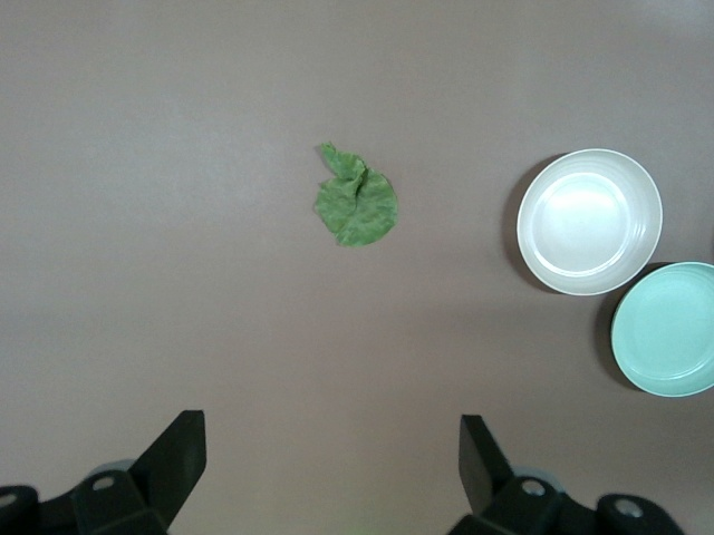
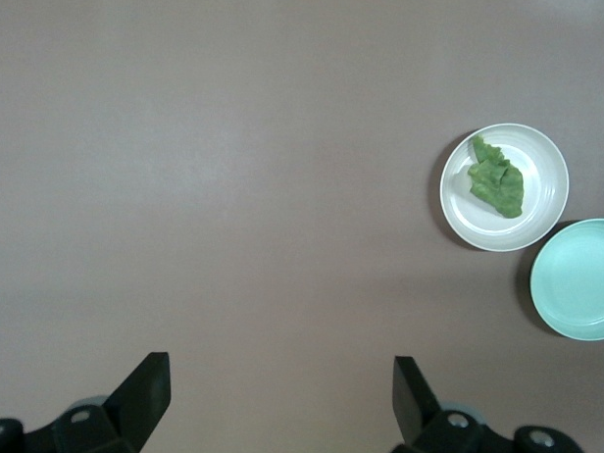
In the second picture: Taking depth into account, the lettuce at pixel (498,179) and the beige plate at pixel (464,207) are 6 cm apart.
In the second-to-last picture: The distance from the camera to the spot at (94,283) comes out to 61 cm.
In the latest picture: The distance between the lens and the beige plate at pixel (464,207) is 60 cm.
